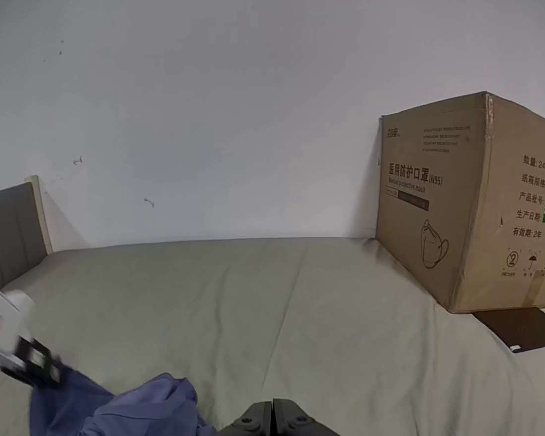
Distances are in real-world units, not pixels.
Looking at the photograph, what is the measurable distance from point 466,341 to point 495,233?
0.247 meters

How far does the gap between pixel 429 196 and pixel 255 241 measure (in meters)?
0.625

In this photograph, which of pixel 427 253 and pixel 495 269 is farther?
pixel 427 253

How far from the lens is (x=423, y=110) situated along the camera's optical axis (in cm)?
70.7

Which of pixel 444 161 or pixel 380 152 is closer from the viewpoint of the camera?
pixel 444 161

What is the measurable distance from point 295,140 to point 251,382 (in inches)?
34.77

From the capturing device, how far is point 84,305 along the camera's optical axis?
592 mm

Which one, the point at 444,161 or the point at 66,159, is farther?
the point at 66,159

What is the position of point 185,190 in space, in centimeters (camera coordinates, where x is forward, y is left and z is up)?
(108.5, 34.1, 11.6)

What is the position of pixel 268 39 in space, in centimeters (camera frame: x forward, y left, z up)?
(96.4, 1.8, 69.0)

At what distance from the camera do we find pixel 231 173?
3.530 feet

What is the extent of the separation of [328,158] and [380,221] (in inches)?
12.65

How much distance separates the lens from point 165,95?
3.294 ft

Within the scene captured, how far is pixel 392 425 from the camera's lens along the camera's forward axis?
10.67 inches

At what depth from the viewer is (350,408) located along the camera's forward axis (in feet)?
1.014

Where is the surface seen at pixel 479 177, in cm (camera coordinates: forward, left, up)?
(48.0, -41.9, 10.6)

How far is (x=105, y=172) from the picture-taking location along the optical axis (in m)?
1.058

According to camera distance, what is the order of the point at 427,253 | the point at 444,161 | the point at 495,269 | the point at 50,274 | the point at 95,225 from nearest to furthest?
the point at 495,269 < the point at 444,161 < the point at 427,253 < the point at 50,274 < the point at 95,225

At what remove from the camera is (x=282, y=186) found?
109.0 cm

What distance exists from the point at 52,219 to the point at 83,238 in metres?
0.203

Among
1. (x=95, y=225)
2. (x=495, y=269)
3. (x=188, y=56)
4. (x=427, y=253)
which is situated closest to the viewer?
(x=495, y=269)

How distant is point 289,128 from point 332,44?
386 millimetres

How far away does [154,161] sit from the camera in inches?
41.59
